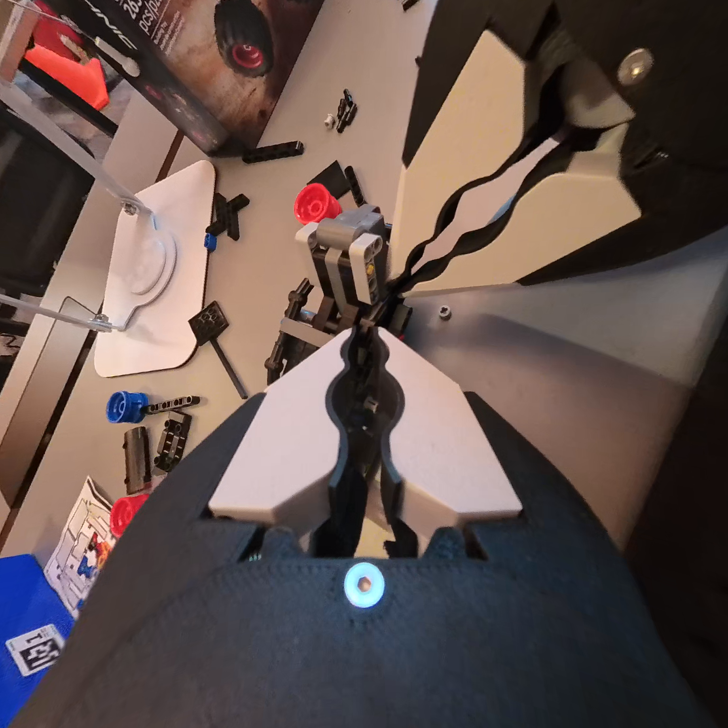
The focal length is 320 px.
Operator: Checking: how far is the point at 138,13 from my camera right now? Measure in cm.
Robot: 21.5
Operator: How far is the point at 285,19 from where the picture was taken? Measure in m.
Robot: 0.288
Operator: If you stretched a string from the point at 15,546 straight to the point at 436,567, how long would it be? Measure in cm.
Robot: 54.5
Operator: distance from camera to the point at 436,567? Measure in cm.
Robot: 5.1
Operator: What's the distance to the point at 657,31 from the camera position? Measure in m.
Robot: 0.062
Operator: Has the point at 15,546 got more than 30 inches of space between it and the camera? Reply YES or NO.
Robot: NO
